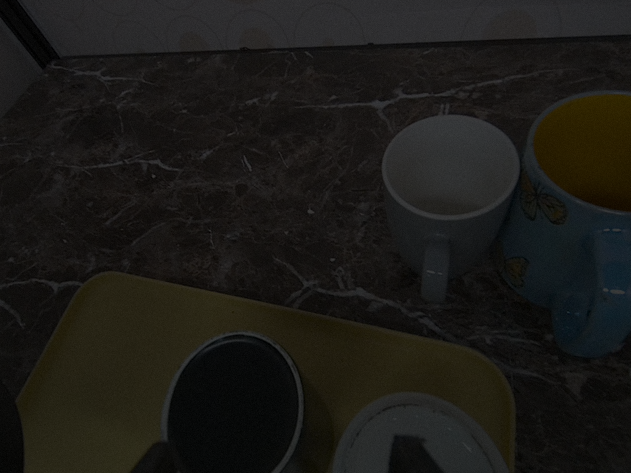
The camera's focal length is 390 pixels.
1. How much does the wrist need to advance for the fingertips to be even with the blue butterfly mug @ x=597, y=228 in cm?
I'd say 11.7 cm.
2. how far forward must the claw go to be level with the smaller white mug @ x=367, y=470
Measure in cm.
About 5.8 cm, forward only.
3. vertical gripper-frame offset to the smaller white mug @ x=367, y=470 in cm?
Shift 9.2 cm down to line up.
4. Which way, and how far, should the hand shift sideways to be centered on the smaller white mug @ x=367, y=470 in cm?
Just about 4.2 cm to the right.
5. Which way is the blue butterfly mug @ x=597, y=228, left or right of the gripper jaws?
Looks like right.
